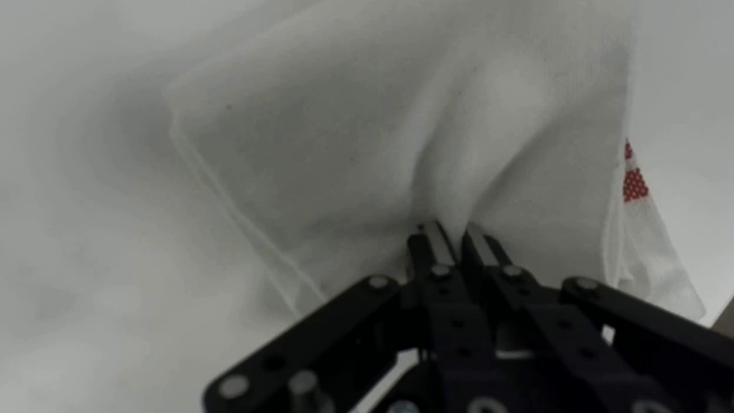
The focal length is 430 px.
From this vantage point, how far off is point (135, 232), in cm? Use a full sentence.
The range from the camera to point (135, 232) is 17.0 cm.
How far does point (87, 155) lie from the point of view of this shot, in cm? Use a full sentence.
Point (87, 155) sits 16.3 cm from the camera.
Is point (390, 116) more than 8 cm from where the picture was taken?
yep
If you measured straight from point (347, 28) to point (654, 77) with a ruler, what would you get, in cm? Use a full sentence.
The Euclidean distance from point (347, 28) to point (654, 77) measures 12.0 cm.
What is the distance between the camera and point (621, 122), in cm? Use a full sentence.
Measured from the camera, point (621, 122) is 15.3 cm away.
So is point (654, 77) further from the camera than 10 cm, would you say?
yep
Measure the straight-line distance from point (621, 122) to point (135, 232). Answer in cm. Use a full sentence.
From point (621, 122) to point (135, 232) it is 18.6 cm.
